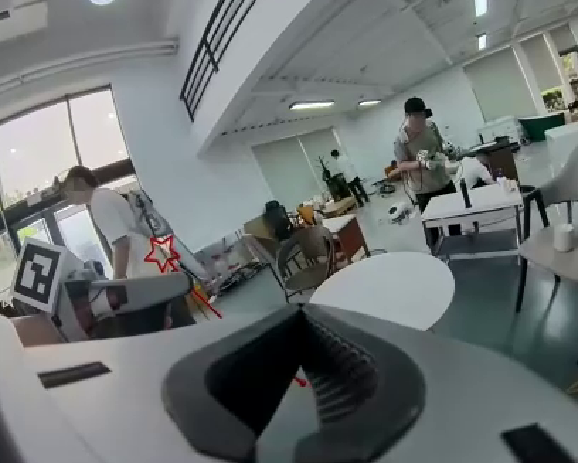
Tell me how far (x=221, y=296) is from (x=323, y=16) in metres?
3.992

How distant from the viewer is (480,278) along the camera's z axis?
4.124 feet

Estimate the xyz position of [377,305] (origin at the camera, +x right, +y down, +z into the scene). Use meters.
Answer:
(0.284, 0.248, 0.657)

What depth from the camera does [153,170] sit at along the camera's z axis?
3.605m

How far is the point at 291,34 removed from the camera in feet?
4.832

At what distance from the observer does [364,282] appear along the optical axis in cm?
80.0

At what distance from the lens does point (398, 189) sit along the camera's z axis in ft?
17.178

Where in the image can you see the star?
[156, 256]

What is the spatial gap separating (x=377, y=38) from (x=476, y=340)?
3807mm

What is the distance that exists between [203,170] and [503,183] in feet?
14.889

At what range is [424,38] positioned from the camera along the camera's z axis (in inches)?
94.67

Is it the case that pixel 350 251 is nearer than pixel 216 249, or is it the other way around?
pixel 350 251

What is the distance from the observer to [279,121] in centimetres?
493.7

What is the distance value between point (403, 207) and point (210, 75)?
3.957 meters

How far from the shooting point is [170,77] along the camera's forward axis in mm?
3607

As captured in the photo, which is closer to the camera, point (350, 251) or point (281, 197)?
point (350, 251)

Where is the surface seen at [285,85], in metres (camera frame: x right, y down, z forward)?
(-0.088, -2.255, 2.844)

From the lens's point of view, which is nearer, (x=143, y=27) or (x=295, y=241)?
(x=295, y=241)
